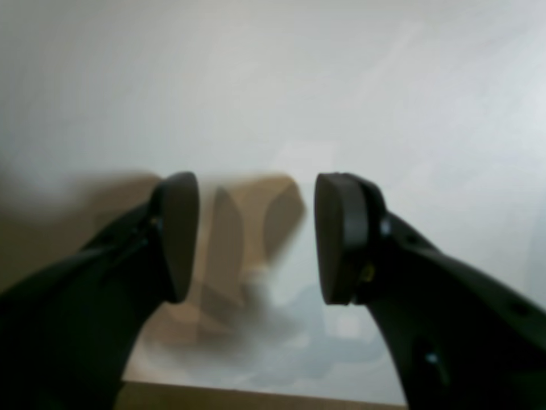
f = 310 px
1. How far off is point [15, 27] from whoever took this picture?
About 13.9 cm
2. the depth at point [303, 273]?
About 14.4 cm
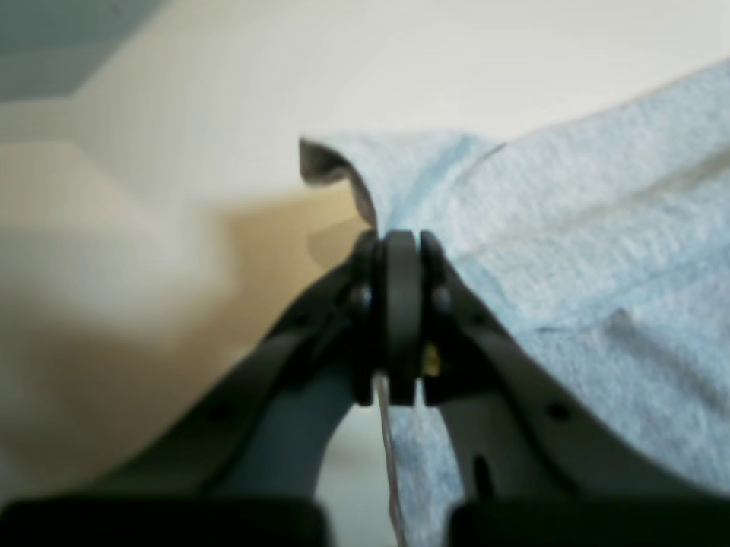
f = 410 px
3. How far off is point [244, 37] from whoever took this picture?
About 25.0 cm
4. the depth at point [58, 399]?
About 29.2 cm
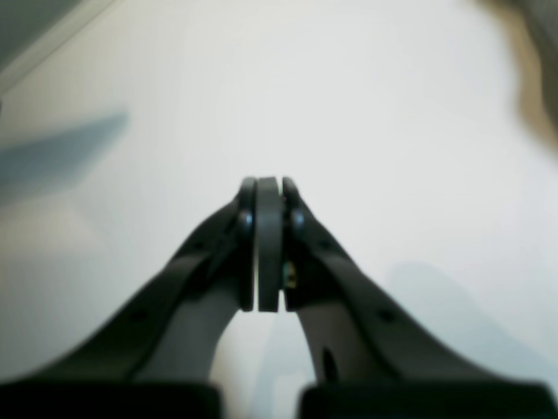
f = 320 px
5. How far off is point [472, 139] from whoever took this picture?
About 20.4 cm
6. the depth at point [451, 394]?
About 4.0 cm
